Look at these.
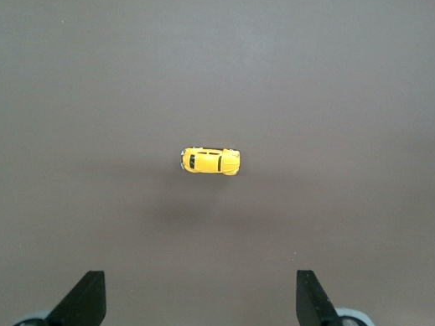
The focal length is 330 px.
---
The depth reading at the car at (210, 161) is 58.6 centimetres.
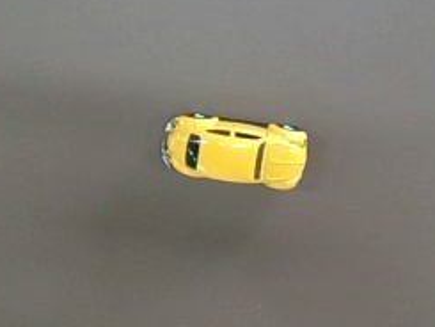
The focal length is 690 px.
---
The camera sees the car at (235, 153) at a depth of 50.5 centimetres.
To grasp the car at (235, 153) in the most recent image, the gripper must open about 4.5 centimetres.
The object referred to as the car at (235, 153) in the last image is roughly 10.8 centimetres long.
